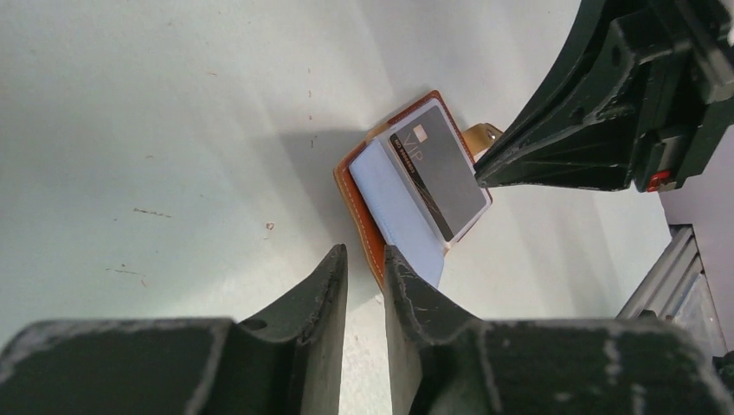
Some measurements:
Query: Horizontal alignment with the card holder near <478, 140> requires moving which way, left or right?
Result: right
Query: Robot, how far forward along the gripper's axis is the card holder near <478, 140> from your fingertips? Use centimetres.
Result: 14.4 centimetres
